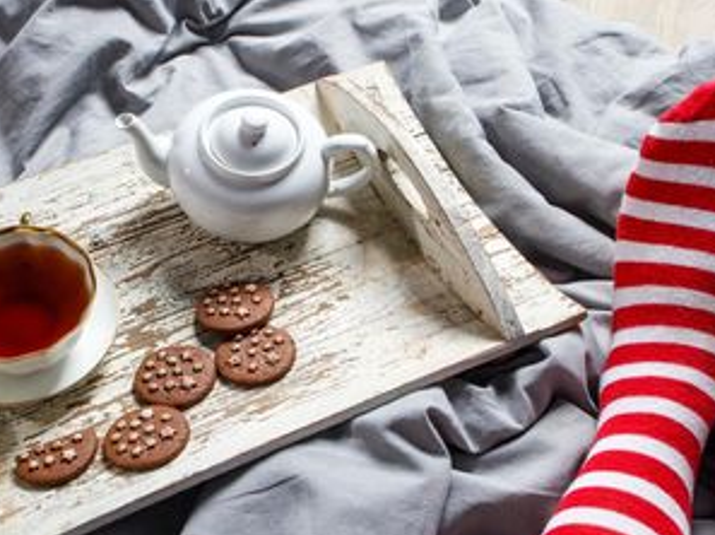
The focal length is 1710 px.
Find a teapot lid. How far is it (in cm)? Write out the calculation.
Location: (251, 140)
Edge pixels: (201, 138), (302, 140)
Size in pixels = sqrt((302 - 201)**2 + (140 - 138)**2) = 101 px
Real size ~ 7.4 cm
Depth = focal length * real size / size in pixels = 1710 * 7.4 / 101 = 125.3 cm
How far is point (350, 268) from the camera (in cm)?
130.2
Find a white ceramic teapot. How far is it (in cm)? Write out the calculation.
Location: (249, 165)
Edge pixels: (138, 155), (371, 172)
Size in pixels = sqrt((371 - 138)**2 + (172 - 155)**2) = 234 px
Real size ~ 17.3 cm
Depth = focal length * real size / size in pixels = 1710 * 17.3 / 234 = 126.4 cm
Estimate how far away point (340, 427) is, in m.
1.240
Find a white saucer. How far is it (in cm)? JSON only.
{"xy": [25, 381], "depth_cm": 120.7}
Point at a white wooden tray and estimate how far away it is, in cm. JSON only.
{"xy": [331, 283], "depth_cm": 129.2}
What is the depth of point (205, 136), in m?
1.265
